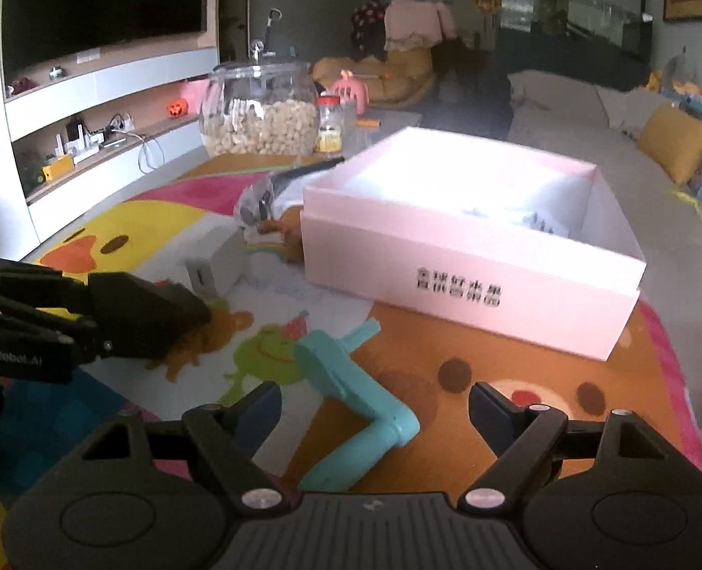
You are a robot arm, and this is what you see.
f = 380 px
For the surface at (447, 76) and the surface at (563, 338), how much farther from the camera is the first in centimetres? Round it. Reply in plain English.
About 237 cm further away.
Need depth of the surface at (502, 274) from the camera. (Unit: centimetres) Round it. Reply in plain English.
Estimated at 19 cm.
Does the surface at (533, 183) sit beyond the 60 cm mark from the camera? Yes or no?
no
Checking: how far is the surface at (642, 456) from my camera right now in centimetres? Round it. Reply in plain English.
Around 6 cm.
So how far away from us is the surface at (594, 300) in this picture in centimetres? Round it. Reply in plain English.
It's roughly 17 cm from the lens.
Depth estimate for the surface at (523, 35), please. (Unit: centimetres) Round it. Reply in plain English.
Its depth is about 164 cm.
Compute the norm of the vector from the surface at (563, 338) to the surface at (447, 76). (Unit: centimetres) Round it. Reply in plain English.
Close to 296 cm.
